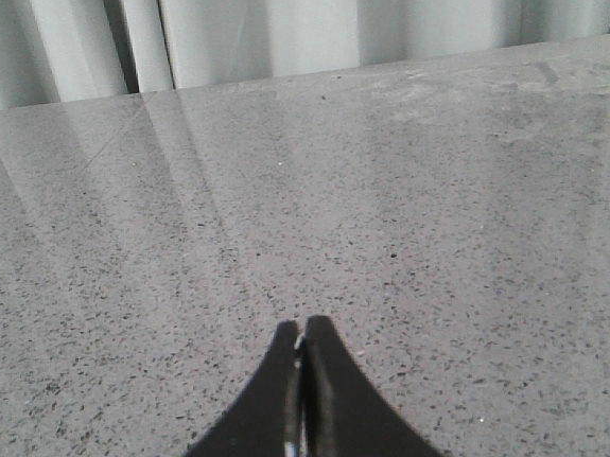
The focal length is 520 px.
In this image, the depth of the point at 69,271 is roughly 30.2 centimetres.
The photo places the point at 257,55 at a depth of 63.3 centimetres.
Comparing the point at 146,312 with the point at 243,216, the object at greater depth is the point at 243,216.
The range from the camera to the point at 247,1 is 60.0 centimetres.
